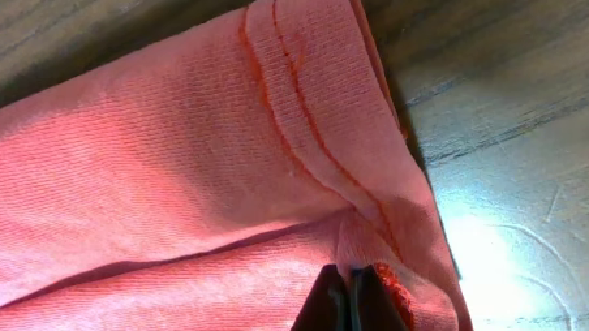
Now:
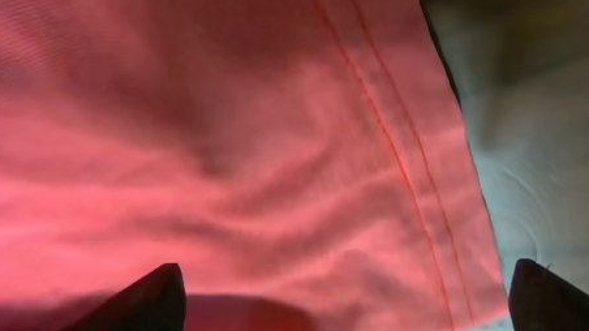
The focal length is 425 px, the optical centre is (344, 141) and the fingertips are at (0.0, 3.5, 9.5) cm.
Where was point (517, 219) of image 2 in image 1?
[542, 281]
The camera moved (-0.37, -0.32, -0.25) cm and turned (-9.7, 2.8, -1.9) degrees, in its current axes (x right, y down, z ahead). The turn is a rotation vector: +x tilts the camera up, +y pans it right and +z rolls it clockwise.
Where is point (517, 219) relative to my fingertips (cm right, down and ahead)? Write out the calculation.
In image 1: (542, 281)
Lens distortion: small, but the parallax is too slight for a reliable depth
Depth ≈ 12.4 cm
Right of the camera = (x - centre x) · depth / focal length = (517 - 344) · 12.4 / 425 = 5.0 cm
Down from the camera = (y - centre y) · depth / focal length = (219 - 141) · 12.4 / 425 = 2.3 cm
Offset = (right, down, depth) - fingertips = (5.0, 2.3, 12.4) - (0.0, 3.5, 9.5) = (5.0, -1.2, 2.9) cm
Would closing now pinch that exact spot? no
